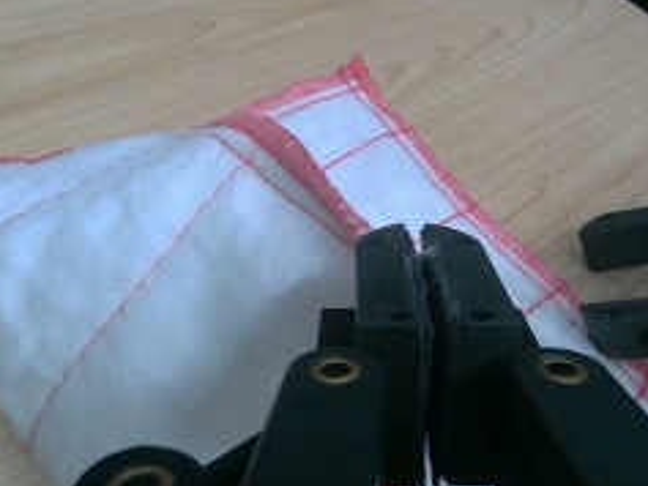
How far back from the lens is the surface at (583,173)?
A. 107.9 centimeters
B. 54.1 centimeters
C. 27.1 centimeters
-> C.
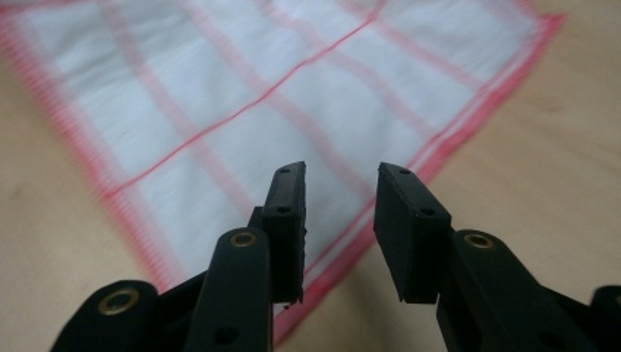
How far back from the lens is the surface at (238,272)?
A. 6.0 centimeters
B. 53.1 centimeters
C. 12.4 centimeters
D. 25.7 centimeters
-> A.
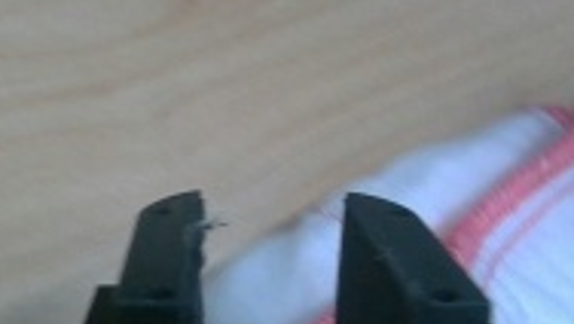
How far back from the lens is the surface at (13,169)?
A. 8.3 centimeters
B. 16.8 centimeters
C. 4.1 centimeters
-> B.
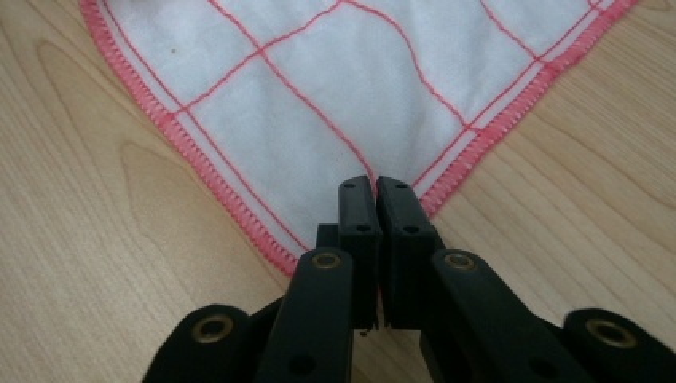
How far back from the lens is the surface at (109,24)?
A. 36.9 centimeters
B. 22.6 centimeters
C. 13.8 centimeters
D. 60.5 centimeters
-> C.
